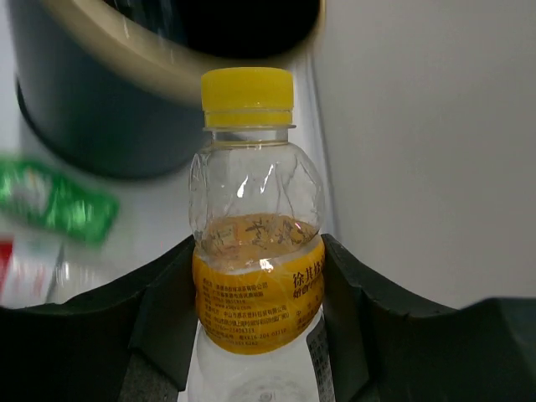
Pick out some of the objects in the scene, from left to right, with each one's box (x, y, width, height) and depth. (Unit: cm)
1. green crumpled packet: [0, 156, 119, 89], 30.9 cm
2. red and white box: [0, 238, 62, 70], 30.0 cm

